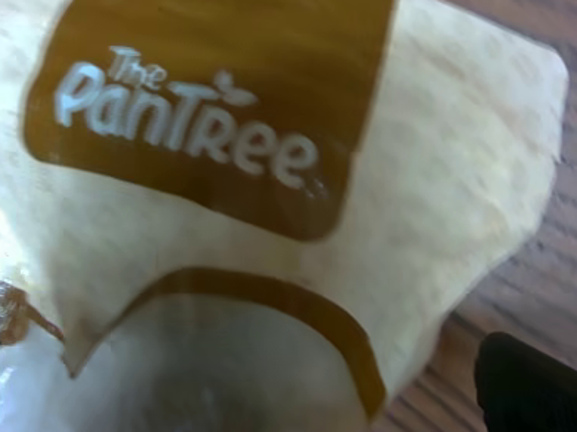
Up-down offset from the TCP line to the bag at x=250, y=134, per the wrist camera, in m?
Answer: up by 0.040 metres
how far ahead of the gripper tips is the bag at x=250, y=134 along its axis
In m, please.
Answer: 0.018 metres
